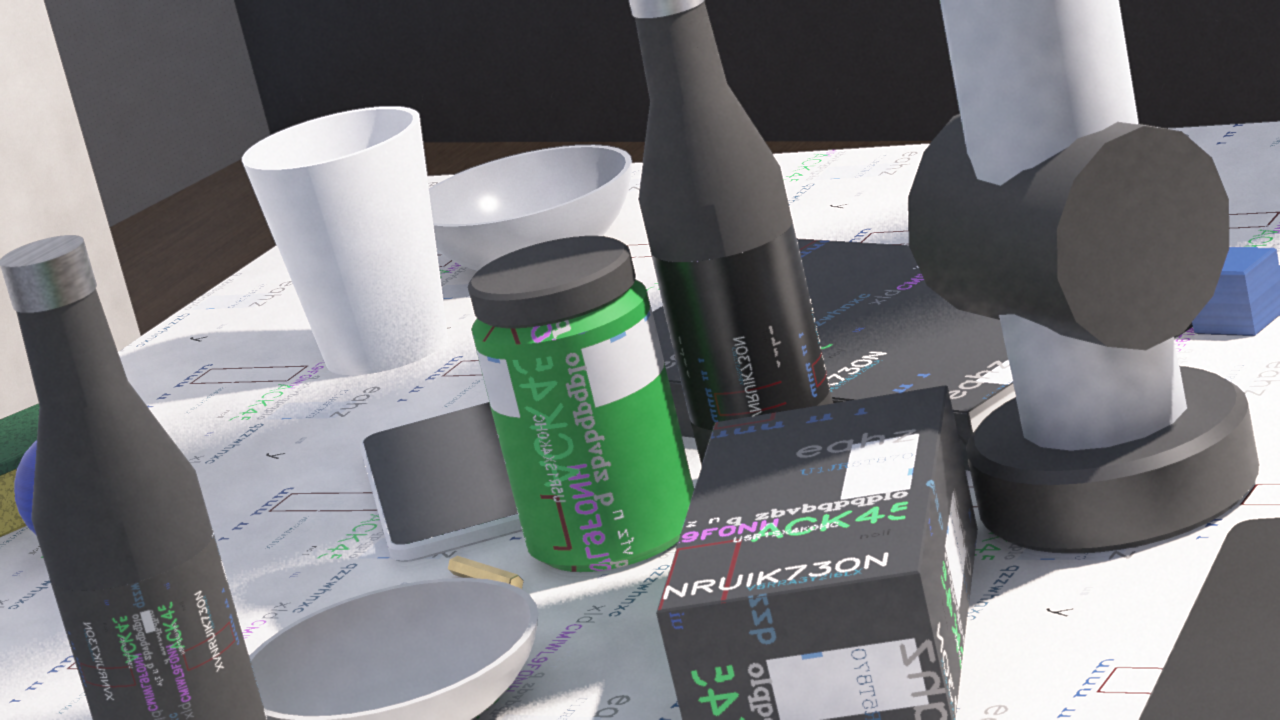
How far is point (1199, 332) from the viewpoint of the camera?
154.6 centimetres

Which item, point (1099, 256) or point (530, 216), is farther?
point (530, 216)

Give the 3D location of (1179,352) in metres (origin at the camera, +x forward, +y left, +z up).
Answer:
(1.533, -0.235, 0.003)

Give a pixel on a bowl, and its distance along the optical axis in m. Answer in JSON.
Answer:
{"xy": [528, 194], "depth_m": 1.917}

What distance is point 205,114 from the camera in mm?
5691

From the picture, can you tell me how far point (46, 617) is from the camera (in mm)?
1541

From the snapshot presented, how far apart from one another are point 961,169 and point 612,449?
0.187 m

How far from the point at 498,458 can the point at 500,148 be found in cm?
390.0

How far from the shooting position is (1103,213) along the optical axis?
131.0 centimetres

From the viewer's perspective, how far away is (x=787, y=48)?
506.7cm

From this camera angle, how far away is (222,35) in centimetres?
571.4

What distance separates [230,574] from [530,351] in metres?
0.210

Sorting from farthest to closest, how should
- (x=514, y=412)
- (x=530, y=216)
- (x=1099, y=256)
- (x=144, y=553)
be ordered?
(x=530, y=216) > (x=514, y=412) > (x=1099, y=256) > (x=144, y=553)

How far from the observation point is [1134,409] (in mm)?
1354

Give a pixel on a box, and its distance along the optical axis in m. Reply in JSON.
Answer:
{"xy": [825, 566], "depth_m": 1.237}

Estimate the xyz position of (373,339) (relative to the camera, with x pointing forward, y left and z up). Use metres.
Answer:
(1.747, 0.132, 0.010)

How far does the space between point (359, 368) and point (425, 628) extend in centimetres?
38.1

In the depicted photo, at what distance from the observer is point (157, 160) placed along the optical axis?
18.419ft

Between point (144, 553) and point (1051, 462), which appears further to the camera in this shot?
point (1051, 462)
